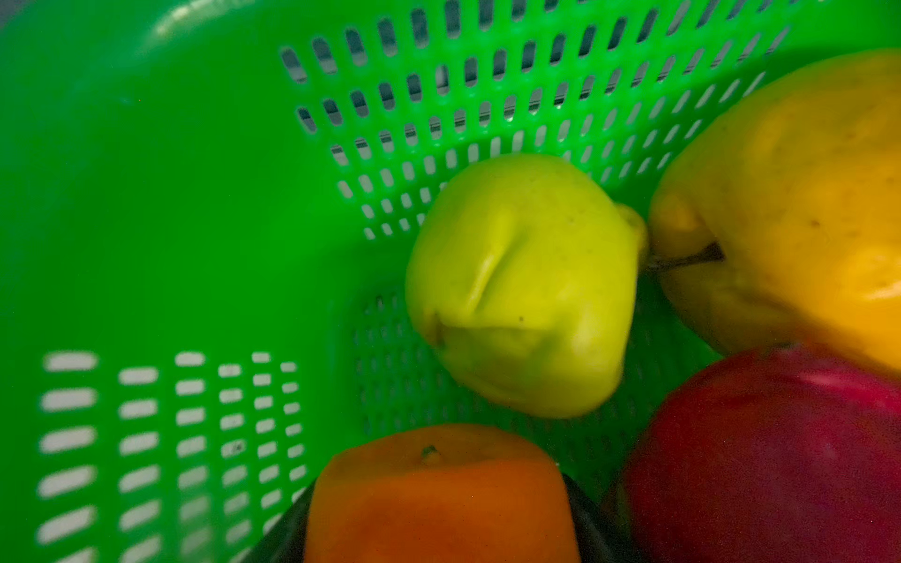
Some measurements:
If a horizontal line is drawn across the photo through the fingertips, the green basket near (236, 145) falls above it.
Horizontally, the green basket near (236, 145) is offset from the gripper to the left.
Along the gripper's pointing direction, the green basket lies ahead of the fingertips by 0.9 inches.
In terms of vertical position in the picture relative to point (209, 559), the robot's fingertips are further up.
